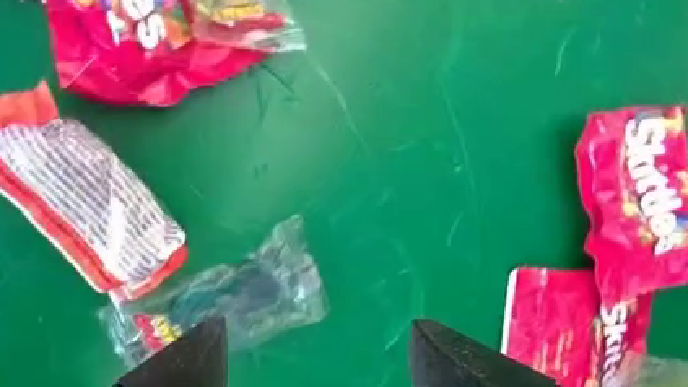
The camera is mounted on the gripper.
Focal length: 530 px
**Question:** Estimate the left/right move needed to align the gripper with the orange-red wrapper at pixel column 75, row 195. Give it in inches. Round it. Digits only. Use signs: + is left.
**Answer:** 3

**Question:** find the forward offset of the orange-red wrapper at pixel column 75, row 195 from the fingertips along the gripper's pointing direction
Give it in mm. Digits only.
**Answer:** 59

